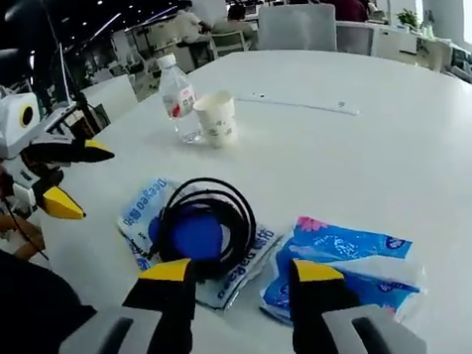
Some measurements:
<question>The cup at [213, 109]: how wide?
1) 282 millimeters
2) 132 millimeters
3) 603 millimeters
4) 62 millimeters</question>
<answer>4</answer>
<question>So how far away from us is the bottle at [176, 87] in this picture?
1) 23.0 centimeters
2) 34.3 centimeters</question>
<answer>2</answer>
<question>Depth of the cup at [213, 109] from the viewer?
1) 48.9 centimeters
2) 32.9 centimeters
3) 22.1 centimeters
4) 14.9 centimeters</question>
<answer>2</answer>
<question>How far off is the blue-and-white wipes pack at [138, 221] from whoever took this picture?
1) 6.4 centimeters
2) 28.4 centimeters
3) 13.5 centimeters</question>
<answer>2</answer>
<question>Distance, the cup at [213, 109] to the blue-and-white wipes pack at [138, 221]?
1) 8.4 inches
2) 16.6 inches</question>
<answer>1</answer>
